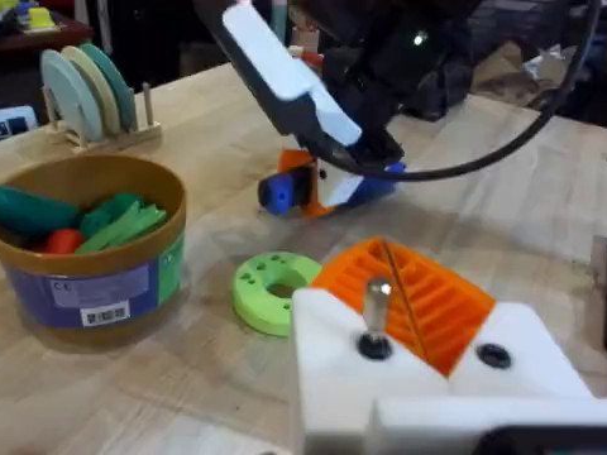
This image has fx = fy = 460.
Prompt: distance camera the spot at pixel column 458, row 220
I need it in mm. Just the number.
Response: 549

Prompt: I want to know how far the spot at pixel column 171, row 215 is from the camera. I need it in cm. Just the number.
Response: 37.8

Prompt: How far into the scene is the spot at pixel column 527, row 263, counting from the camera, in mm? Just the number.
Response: 495

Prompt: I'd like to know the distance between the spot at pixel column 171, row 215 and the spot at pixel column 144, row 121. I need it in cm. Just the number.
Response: 33.8

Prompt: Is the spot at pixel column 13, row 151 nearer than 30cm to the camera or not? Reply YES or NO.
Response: NO.

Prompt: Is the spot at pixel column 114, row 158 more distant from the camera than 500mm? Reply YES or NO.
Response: NO.

